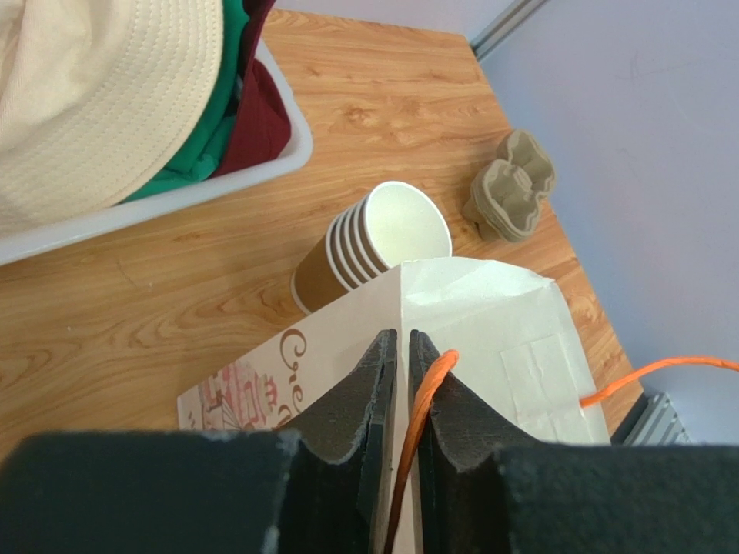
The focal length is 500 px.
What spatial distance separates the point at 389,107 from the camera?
0.683 metres

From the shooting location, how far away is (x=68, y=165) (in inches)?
11.59

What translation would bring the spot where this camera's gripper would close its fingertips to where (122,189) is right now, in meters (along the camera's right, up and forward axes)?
(-0.162, 0.074, 0.170)

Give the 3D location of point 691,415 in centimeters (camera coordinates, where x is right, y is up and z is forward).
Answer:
(57.5, -24.7, 84.6)

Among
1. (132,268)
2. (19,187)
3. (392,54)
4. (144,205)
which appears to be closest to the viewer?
(19,187)

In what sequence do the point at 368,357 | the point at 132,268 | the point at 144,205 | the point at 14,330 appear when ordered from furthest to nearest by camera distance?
1. the point at 132,268
2. the point at 14,330
3. the point at 144,205
4. the point at 368,357

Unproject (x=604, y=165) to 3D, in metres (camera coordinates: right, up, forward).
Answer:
(0.402, 0.190, 0.828)

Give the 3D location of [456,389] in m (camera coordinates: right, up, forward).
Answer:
(0.017, -0.022, 0.096)

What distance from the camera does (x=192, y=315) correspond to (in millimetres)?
422

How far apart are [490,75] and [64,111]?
0.831 meters

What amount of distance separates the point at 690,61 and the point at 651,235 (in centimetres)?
26.8

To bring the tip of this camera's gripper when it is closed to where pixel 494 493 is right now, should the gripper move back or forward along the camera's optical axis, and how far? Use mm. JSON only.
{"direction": "back", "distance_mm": 114}

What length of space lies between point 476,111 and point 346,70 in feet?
0.876

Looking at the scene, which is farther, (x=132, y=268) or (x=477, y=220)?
(x=477, y=220)

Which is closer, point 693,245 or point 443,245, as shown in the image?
point 443,245

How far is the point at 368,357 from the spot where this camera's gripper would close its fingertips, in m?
0.033

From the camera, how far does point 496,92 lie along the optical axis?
0.938 metres

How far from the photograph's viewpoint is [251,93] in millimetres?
340

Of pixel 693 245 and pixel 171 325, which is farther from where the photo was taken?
pixel 693 245

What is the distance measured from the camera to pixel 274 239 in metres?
0.496

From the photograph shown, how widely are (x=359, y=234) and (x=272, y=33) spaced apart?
1.159ft

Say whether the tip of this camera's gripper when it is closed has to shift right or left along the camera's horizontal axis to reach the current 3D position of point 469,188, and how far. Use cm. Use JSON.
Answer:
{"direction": "right", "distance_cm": 13.9}

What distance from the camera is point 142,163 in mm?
316

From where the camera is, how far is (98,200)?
31.6 cm

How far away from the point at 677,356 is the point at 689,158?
0.326 meters

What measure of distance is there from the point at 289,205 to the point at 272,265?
73 millimetres

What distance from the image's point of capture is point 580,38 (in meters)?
0.814
